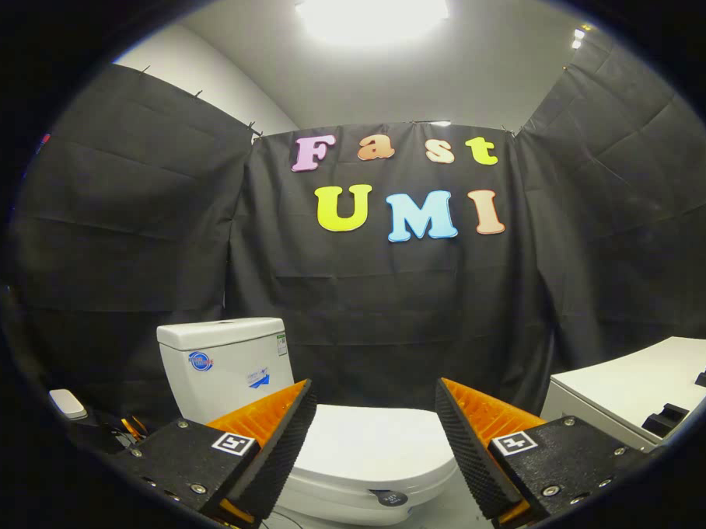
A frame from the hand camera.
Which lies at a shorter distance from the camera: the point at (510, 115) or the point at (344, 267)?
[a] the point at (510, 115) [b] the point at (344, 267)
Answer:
[b]
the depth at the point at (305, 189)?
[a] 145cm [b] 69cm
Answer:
[a]
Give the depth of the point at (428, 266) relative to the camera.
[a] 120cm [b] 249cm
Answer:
[a]
